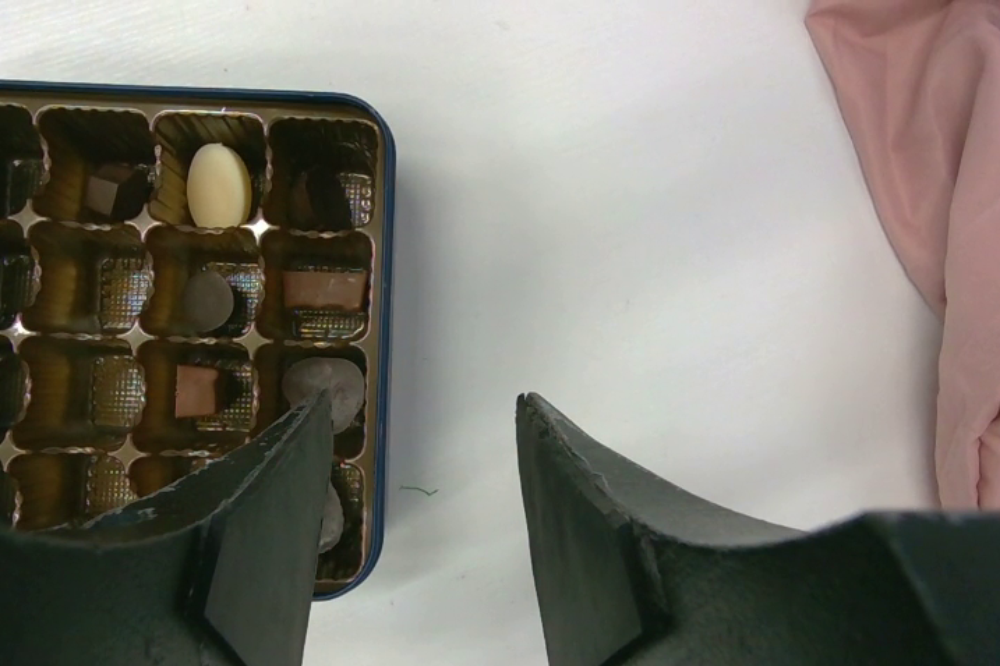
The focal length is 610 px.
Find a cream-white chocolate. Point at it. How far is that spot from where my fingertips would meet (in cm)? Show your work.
Where the fingertips would meet: pixel (422, 404), depth ≈ 15.0 cm
Cream-white chocolate: pixel (216, 180), depth ≈ 24.4 cm
Ahead = object depth - fingertip depth = 24.4 - 15.0 = 9.4 cm
Right of the fingertips ≈ -8.5 cm
Down from the fingertips ≈ -8.0 cm
Total distance = √(ahead² + right² + down²) = √(9.4² + (-8.5)² + (-8.0)²) = 15.0 cm
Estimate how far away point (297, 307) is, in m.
0.250
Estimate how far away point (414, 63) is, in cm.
28.4
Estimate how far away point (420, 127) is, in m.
0.281
